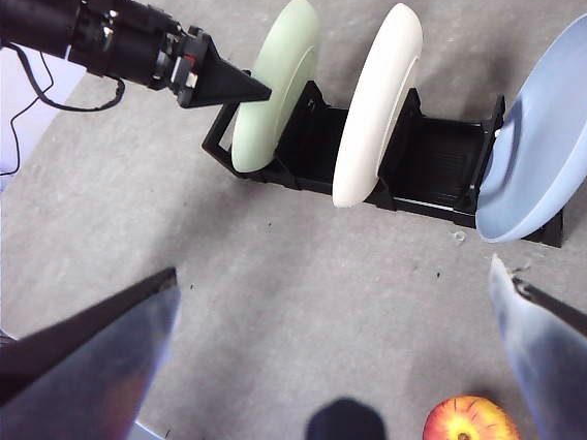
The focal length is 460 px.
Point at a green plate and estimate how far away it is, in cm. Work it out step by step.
Location: (277, 80)
Edge pixels: (235, 171), (313, 9)
Size in the image = √((313 - 235)² + (171 - 9)²) = 180 px
Actual size ≈ 18.5 cm
Distance from the camera = focal length · actual size / size in the image = 460 · 18.5 / 180 = 47.3 cm
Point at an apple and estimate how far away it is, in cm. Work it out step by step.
Location: (470, 422)
Edge pixels: (427, 417), (510, 417)
Size in the image = 510 - 427 = 83 px
Actual size ≈ 6.0 cm
Distance from the camera = focal length · actual size / size in the image = 460 · 6.0 / 83 = 33.3 cm
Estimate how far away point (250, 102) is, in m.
0.43
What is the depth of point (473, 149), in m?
0.50
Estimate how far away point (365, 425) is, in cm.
42.4
